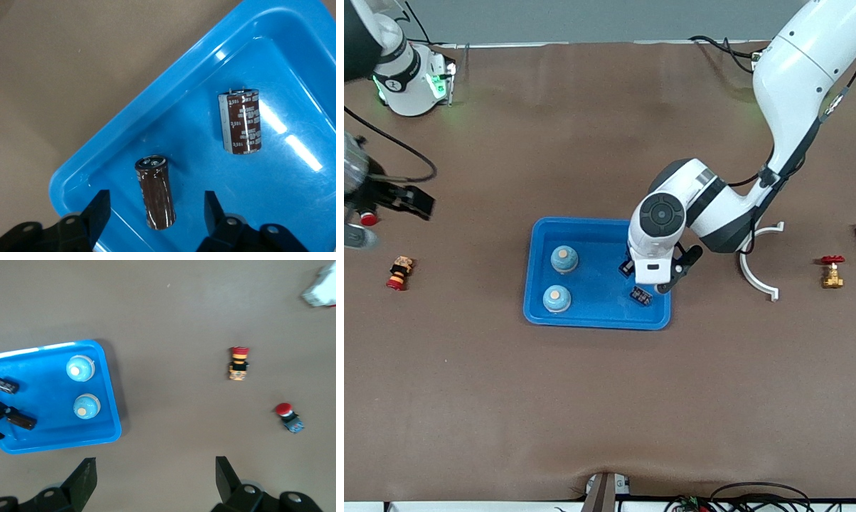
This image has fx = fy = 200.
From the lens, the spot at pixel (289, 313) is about 46.9cm away.
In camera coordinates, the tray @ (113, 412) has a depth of 50.3cm.
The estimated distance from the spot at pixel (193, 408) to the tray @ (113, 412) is 20.3cm.
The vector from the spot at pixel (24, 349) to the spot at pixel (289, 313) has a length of 62.0cm.
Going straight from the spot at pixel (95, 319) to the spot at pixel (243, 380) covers 39.0cm.
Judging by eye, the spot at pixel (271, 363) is 49.9cm from the camera.
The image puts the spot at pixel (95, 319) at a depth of 47.6cm.
